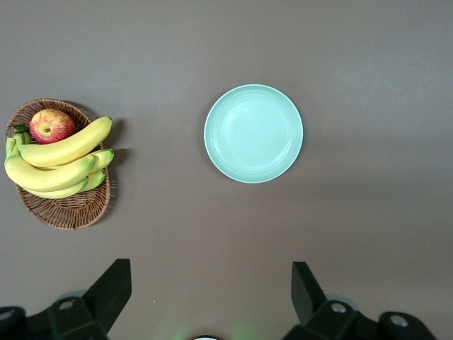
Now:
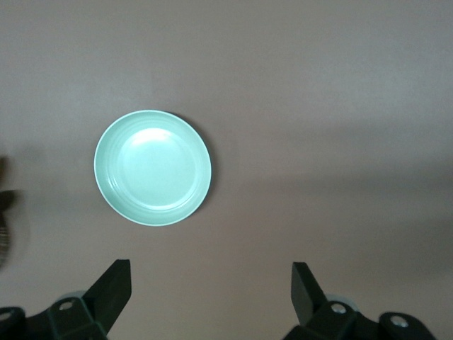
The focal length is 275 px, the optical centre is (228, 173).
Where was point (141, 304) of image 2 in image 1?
[224, 252]
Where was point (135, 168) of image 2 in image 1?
[234, 133]
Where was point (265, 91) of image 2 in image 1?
[349, 73]
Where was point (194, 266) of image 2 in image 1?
[274, 221]
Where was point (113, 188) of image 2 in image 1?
[216, 148]
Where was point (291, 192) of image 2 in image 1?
[363, 160]
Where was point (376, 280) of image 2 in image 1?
[426, 239]
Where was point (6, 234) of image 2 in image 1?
[116, 186]
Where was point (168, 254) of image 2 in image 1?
[253, 209]
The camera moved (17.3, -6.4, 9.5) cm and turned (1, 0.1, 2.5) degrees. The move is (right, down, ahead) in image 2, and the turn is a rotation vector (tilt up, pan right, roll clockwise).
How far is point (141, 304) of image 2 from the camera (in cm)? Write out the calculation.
Match in image 1: (224, 252)
Lens distortion: small
With the camera's turn undone = (224, 252) rotated by (-1, -0.1, -2.5) degrees = (227, 257)
Disparity in x = 227 − 141 = 86 px
Pixels from centre = 227 − 228 = -1 px
Depth = (focal length × move right − pixels from centre × move ahead) ÷ disparity = (275 × 17.3 − (-1) × 9.5) ÷ 86 = (4757.5 − (-9.5)) ÷ 86 = 4767 ÷ 86 = 55.4 cm
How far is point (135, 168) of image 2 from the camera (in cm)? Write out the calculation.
Match in image 1: (234, 133)
Lens distortion: small
With the camera's turn undone = (234, 133) rotated by (-1, -0.1, -2.5) degrees = (232, 138)
Disparity in x = 232 − 135 = 97 px
Pixels from centre = 232 − 228 = 4 px
Depth = (focal length × move right − pixels from centre × move ahead) ÷ disparity = (275 × 17.3 − 4 × 9.5) ÷ 97 = (4757.5 − 38) ÷ 97 = 4719.5 ÷ 97 = 48.7 cm
